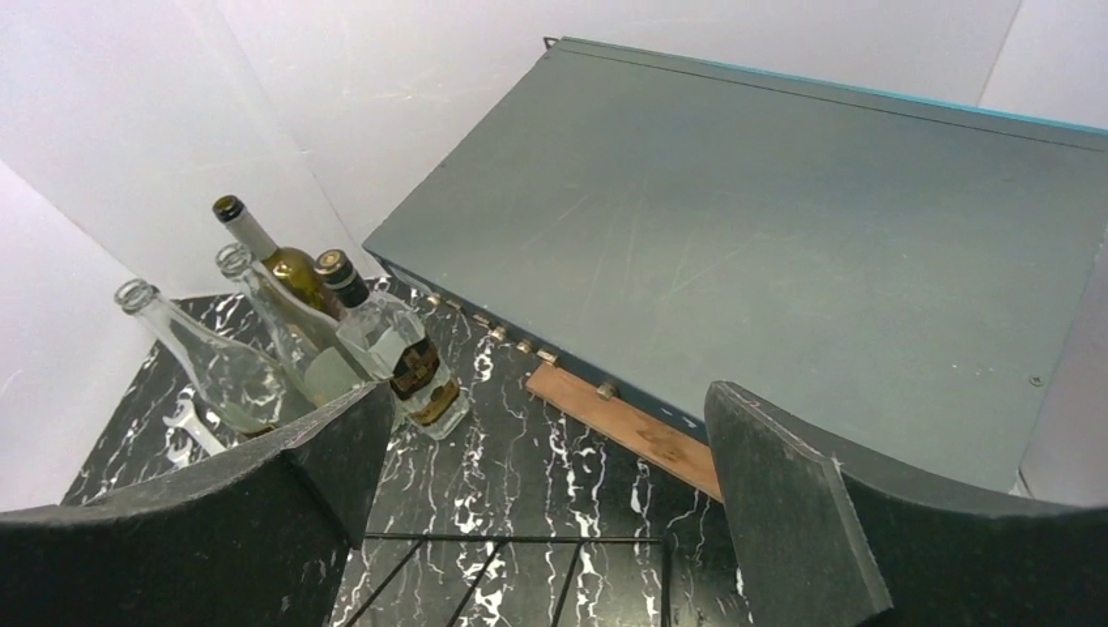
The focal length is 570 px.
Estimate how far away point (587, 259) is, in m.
0.391
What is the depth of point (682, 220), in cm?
38.8
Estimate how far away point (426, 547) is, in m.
0.606
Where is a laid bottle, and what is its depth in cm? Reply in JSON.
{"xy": [382, 333], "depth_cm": 54.3}
